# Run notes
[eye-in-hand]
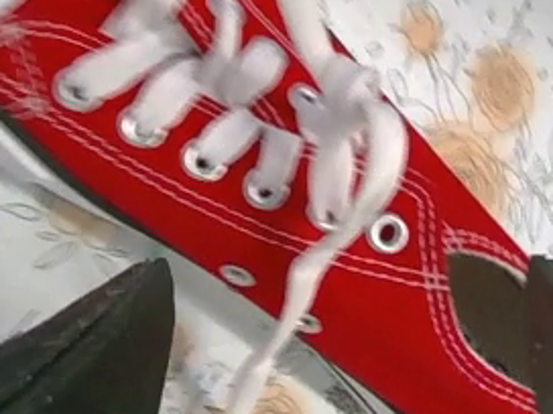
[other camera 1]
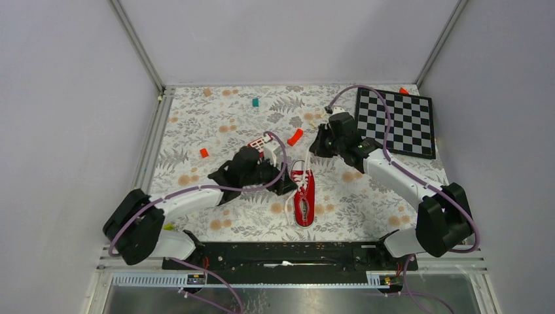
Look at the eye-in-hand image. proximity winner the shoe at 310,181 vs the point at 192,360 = shoe at 310,181
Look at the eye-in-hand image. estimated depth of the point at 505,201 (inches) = 12.0
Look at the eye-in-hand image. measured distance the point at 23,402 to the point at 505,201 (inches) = 9.5
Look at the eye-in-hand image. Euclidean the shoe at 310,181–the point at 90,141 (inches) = 2.0
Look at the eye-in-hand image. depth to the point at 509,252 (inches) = 9.1
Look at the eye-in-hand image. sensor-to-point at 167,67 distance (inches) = 8.2
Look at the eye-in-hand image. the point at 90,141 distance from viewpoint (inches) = 8.1
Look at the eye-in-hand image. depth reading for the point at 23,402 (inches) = 3.4
